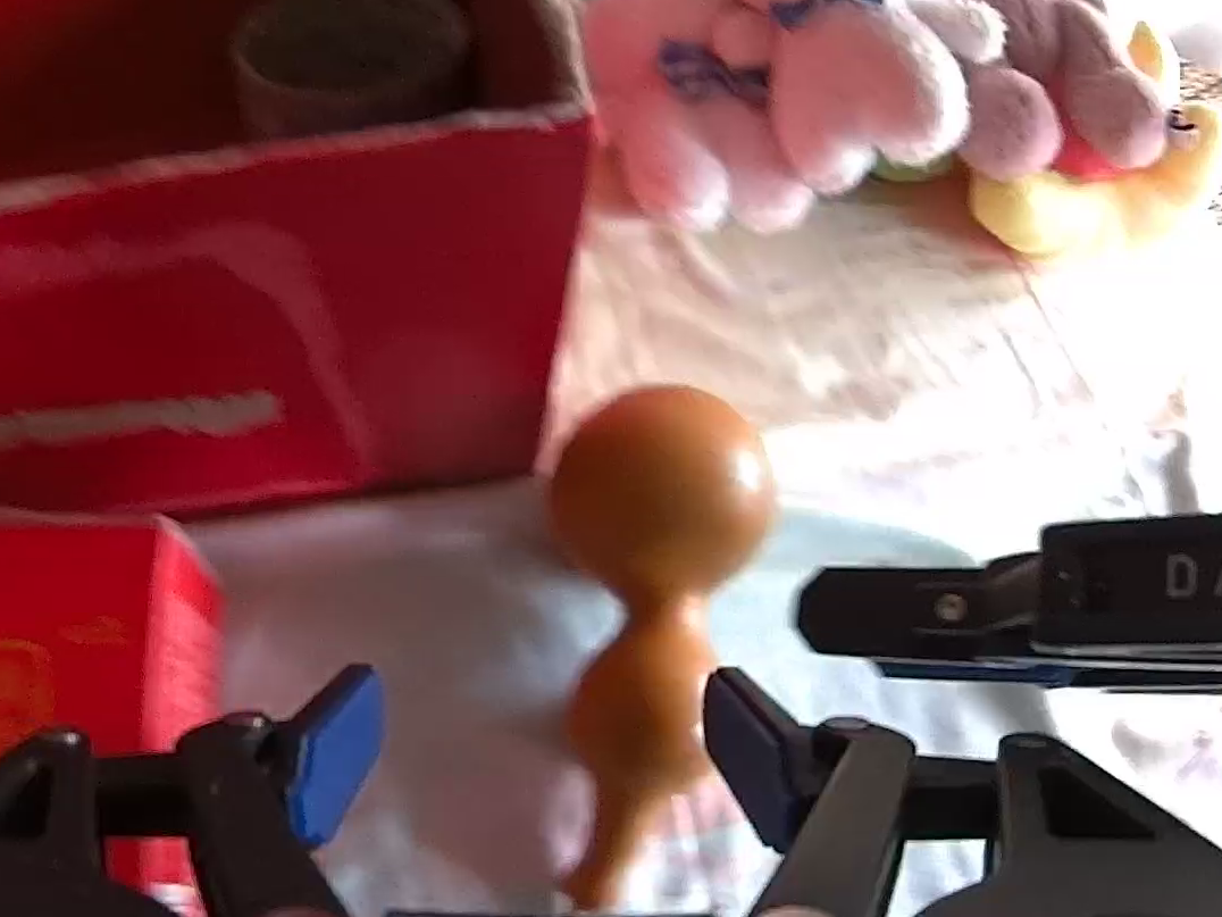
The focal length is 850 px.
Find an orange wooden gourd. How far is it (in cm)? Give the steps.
Location: (658, 586)
Opposite edges: (658, 388), (673, 805)
Span in pixels = sqrt((673 - 658)^2 + (805 - 388)^2) = 417 px
Real span: about 10.4 cm
Distance from the camera = focal length * real span / span in pixels = 850 * 10.4 / 417 = 21.2 cm
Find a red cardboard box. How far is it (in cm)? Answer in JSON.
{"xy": [164, 336], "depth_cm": 15.9}
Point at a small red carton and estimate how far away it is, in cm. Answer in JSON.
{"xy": [39, 677], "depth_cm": 16.7}
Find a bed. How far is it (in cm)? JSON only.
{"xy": [925, 325], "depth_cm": 29.9}
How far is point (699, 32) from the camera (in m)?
0.28
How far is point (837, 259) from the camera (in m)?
0.31
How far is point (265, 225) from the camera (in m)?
0.14
